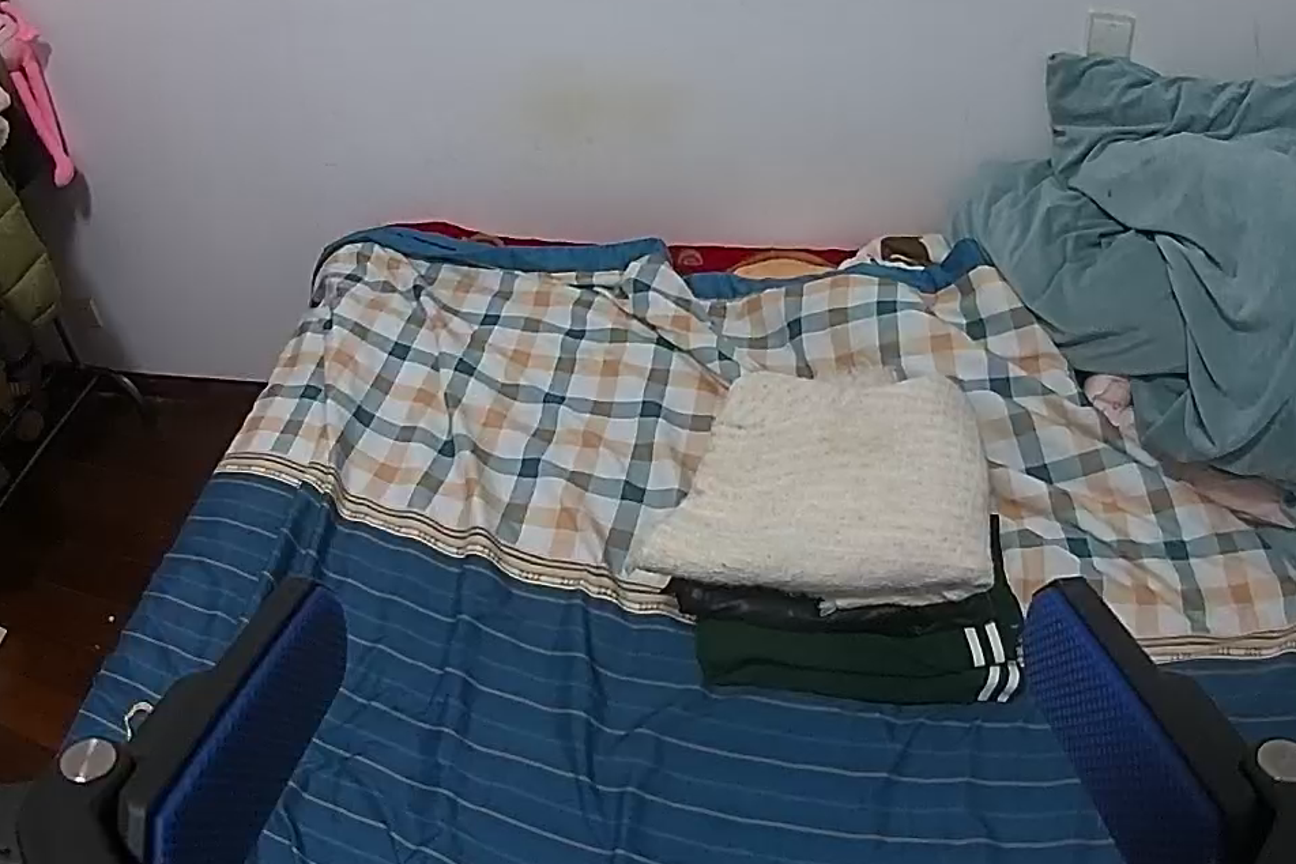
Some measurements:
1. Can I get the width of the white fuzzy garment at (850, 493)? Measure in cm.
My estimate is 27.5cm.
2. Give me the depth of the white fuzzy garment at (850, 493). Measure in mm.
It's about 733mm away.
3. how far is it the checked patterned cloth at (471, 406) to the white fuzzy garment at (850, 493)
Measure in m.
Best guess: 0.540m.
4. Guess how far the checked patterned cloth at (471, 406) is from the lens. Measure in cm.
About 106.4cm from the camera.
